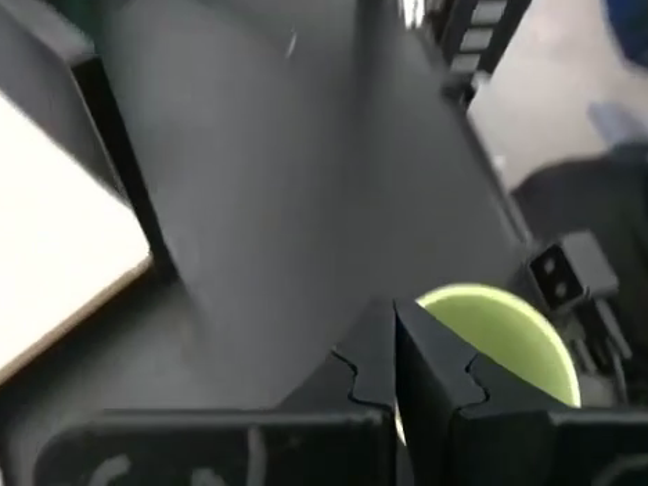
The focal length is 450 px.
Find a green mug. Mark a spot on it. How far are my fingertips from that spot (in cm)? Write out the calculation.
Where the fingertips would meet: pixel (392, 320), depth ≈ 11.0 cm
Green mug: pixel (483, 313), depth ≈ 21.6 cm
Ahead = object depth − fingertip depth = 21.6 − 11.0 = 10.6 cm
Right of the fingertips ≈ 5.4 cm
Down from the fingertips ≈ 1.6 cm
Straight-line distance = √(ahead² + right² + down²) = √(10.6² + 5.4² + 1.6²) = 12.0 cm
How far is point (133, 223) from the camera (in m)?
0.275
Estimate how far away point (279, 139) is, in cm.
38.0
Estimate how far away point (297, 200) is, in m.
0.353
